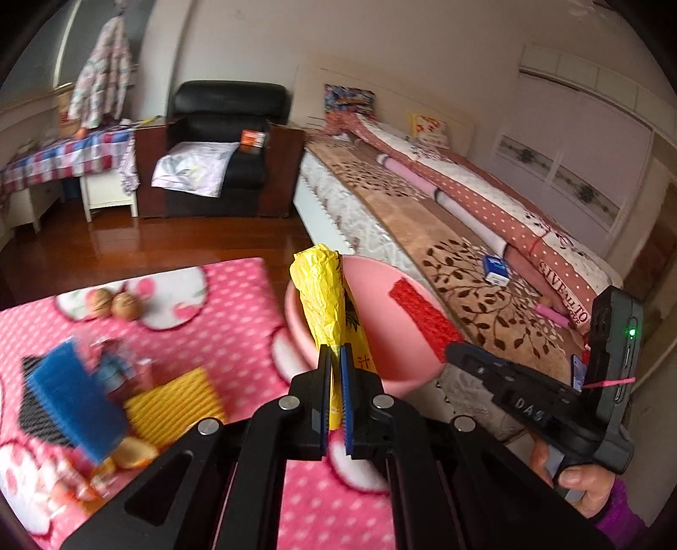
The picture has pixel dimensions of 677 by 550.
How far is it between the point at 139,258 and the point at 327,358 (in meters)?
1.302

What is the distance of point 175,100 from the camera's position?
115.7 centimetres

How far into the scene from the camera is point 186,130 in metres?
1.234

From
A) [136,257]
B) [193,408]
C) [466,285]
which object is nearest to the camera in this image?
[193,408]

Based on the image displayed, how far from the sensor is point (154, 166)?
0.997 m

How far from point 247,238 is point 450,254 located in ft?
3.447

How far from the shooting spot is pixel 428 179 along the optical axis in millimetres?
855

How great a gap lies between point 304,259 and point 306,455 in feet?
0.302

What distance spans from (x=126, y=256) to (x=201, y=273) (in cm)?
107.4

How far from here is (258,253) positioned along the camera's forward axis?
1.233 metres

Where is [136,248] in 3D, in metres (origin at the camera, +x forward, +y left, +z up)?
(1.025, 1.009, 0.195)

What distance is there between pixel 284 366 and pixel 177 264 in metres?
1.046

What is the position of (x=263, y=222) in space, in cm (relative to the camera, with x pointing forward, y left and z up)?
(144.8, 42.4, 37.7)

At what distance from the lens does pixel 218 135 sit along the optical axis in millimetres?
1333

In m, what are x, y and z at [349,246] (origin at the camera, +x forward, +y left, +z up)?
(0.901, -0.045, 0.143)

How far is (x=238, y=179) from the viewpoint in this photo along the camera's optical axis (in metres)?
1.215

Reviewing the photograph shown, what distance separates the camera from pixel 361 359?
0.414ft

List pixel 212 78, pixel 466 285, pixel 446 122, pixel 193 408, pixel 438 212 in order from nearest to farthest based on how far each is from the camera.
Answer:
pixel 193 408 → pixel 466 285 → pixel 438 212 → pixel 212 78 → pixel 446 122

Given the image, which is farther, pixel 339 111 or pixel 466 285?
pixel 339 111

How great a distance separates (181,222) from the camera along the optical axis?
4.135 feet

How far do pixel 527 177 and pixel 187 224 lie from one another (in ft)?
10.363

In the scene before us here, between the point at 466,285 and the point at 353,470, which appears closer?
the point at 353,470

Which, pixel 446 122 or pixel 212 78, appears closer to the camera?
pixel 212 78
